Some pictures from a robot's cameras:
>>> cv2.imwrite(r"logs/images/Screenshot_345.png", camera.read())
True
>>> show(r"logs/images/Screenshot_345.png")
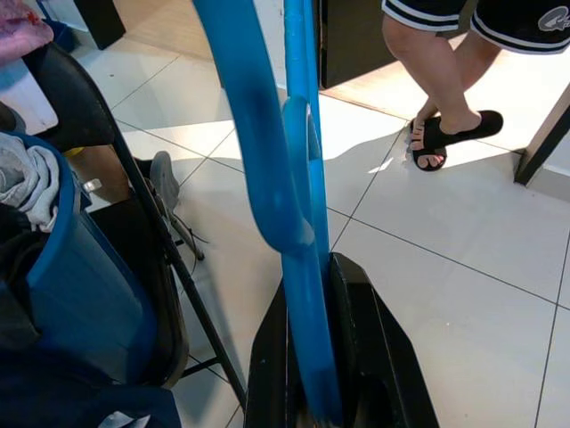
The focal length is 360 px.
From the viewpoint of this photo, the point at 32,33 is 465 millimeters away.
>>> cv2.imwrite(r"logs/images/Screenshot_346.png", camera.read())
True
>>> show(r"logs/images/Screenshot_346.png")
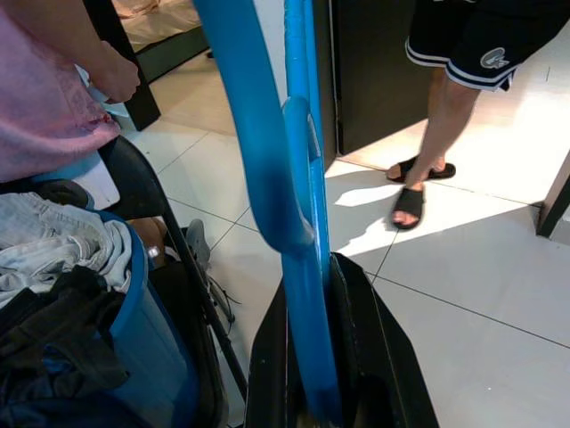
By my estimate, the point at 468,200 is 1289 millimeters from the camera.
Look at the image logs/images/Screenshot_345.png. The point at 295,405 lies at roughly 62 millimeters from the camera.
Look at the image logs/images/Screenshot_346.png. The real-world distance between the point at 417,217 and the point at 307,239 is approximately 1233 millimeters.
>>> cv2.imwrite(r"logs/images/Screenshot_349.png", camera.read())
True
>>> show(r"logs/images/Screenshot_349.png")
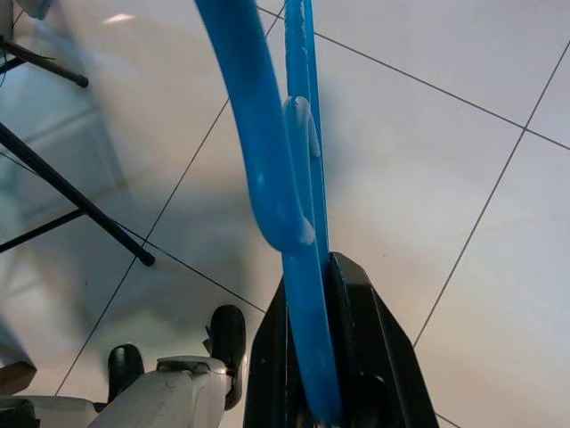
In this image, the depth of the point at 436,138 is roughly 712 millimeters.
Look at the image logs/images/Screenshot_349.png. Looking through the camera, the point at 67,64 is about 821 millimeters away.
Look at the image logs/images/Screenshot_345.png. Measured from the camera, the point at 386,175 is 1164 millimeters away.
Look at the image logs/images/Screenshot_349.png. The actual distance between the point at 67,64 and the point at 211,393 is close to 807 millimeters.
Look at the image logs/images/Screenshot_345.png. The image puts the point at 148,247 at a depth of 635 millimeters.
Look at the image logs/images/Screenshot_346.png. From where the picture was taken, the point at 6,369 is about 268 millimeters away.
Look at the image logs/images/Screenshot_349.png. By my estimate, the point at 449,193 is 692 millimeters from the camera.
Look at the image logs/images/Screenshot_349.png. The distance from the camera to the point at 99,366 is 673 millimeters.
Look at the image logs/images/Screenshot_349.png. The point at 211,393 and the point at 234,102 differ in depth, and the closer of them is the point at 234,102.
